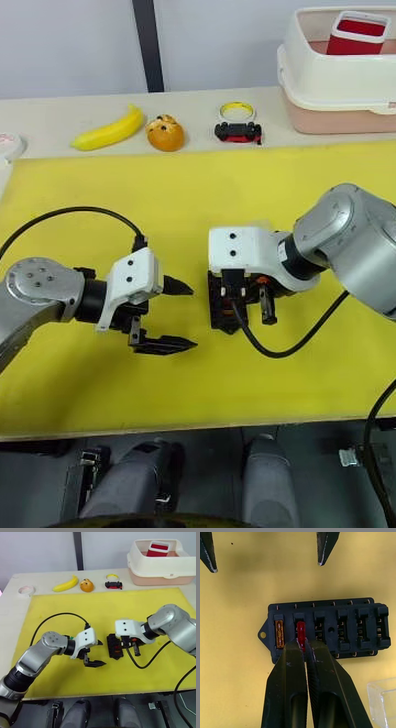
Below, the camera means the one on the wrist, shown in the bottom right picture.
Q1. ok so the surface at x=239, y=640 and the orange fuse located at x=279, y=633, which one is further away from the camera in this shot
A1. surface at x=239, y=640

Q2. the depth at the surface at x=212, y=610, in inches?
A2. 5.3

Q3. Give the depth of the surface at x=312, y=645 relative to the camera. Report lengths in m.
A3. 0.081

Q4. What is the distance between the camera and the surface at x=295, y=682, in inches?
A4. 2.4

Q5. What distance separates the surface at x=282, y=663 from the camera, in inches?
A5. 2.8

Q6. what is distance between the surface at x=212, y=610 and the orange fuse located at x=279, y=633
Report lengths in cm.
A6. 6.7

